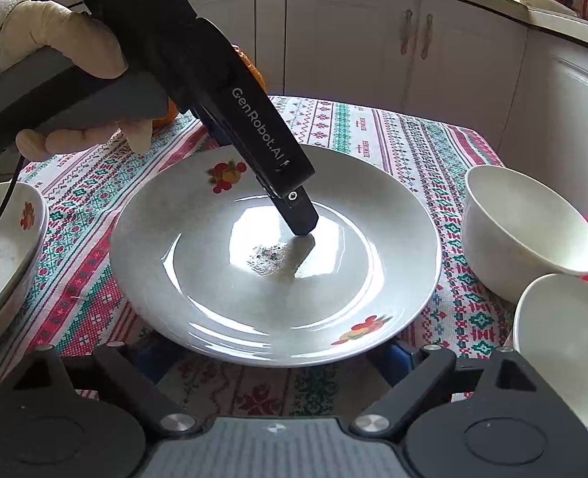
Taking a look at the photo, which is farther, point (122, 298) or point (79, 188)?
point (79, 188)

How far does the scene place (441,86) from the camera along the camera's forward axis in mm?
869

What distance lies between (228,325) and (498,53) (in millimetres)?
1095

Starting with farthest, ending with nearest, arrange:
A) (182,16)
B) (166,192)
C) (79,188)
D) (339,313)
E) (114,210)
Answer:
(79,188) → (114,210) → (166,192) → (339,313) → (182,16)

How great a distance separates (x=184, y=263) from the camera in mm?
166

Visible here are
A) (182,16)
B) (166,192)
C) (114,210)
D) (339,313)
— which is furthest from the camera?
(114,210)

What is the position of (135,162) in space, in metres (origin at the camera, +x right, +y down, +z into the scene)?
(-0.149, -0.074, 0.282)

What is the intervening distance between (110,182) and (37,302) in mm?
135

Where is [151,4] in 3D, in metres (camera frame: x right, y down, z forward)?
(-0.056, -0.097, 0.100)

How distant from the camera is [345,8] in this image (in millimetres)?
754

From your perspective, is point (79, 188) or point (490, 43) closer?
point (79, 188)

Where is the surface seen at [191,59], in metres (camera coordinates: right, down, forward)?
(-0.040, -0.072, 0.113)

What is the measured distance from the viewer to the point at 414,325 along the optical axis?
6.60 inches

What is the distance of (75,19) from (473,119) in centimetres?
111.1

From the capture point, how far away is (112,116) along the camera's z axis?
14.6cm

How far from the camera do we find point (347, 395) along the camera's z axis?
136 mm

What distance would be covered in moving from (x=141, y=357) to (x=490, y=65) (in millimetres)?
1124

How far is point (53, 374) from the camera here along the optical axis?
0.204 feet

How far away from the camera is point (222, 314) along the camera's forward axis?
0.150m

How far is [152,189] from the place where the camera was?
0.584 feet

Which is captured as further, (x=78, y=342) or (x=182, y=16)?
(x=78, y=342)

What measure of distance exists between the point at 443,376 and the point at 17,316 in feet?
0.725
